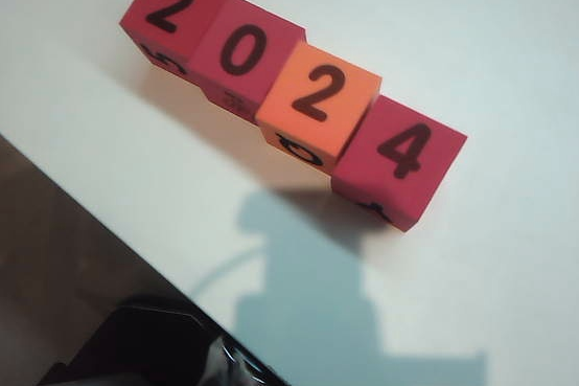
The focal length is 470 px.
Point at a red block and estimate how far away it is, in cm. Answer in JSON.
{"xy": [399, 154], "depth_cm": 24.4}
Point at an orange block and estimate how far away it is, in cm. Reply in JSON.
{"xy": [314, 107], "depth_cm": 25.6}
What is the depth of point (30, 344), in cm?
106.9
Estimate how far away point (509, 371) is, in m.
0.260
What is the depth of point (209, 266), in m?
0.295
